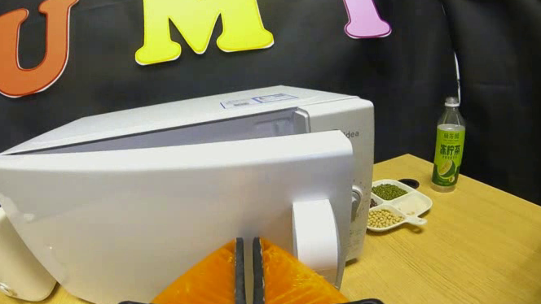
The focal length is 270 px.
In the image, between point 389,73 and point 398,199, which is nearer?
point 398,199

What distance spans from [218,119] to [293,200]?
0.10 metres

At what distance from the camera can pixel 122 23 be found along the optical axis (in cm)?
48.3

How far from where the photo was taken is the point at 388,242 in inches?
13.87

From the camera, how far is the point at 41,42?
1.322 ft

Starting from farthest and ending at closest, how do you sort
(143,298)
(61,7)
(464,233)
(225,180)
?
(61,7) > (464,233) > (143,298) > (225,180)

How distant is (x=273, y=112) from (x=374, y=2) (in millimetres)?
712

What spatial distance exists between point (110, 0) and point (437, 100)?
103.3cm

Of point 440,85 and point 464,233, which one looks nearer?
point 464,233

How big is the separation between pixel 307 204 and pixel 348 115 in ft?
0.39

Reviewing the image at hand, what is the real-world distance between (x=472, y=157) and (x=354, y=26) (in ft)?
2.09

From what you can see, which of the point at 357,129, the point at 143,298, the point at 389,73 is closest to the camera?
the point at 143,298

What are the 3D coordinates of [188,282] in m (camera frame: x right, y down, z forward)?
(-0.035, 0.067, 0.099)

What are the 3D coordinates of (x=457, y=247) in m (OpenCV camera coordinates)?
(0.281, 0.170, 0.292)

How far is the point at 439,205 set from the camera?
406mm

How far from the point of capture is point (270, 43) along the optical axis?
2.026 ft

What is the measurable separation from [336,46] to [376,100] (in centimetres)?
21.1

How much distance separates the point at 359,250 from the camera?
1.030 ft

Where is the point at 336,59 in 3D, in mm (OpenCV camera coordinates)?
(186, -288, 666)

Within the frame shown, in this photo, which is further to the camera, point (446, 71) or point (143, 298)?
point (446, 71)

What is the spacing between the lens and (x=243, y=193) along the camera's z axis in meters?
0.14

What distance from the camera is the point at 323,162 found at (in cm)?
14.0

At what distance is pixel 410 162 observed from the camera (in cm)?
60.2
